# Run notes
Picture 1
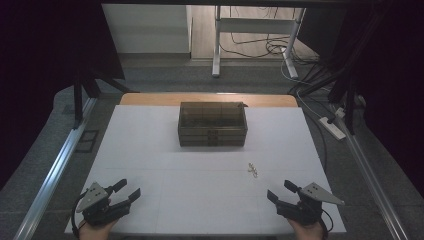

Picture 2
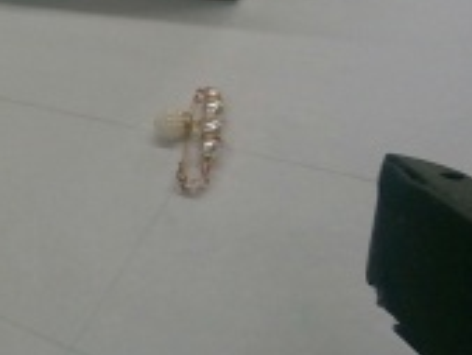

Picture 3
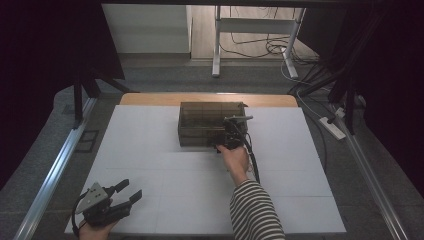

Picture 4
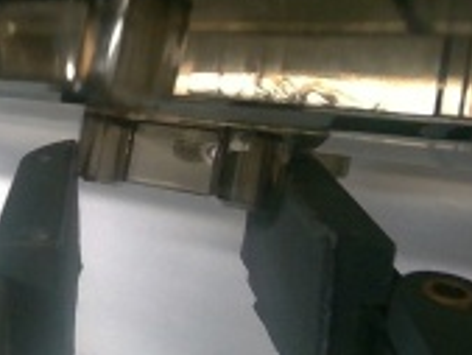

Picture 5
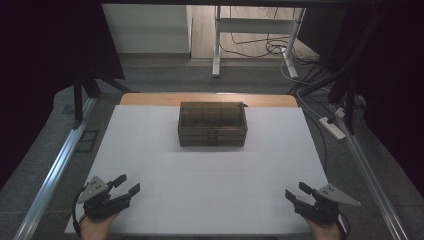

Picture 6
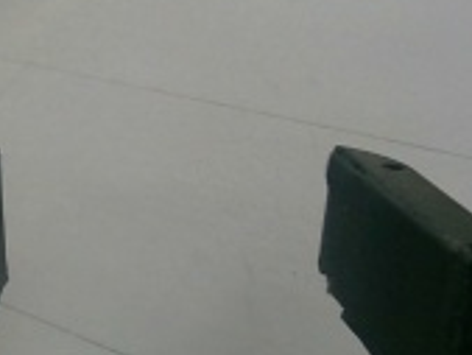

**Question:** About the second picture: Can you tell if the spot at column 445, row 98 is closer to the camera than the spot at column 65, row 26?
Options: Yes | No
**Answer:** Yes

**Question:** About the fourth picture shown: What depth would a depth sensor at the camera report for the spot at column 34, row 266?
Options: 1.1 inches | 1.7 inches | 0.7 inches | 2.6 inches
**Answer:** 2.6 inches

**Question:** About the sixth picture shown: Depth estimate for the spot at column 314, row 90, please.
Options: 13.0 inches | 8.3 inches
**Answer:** 8.3 inches

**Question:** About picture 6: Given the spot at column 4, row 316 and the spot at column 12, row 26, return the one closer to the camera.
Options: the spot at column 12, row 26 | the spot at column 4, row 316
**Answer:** the spot at column 4, row 316

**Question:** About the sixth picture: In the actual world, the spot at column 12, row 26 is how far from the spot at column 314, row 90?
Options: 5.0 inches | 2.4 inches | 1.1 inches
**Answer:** 5.0 inches

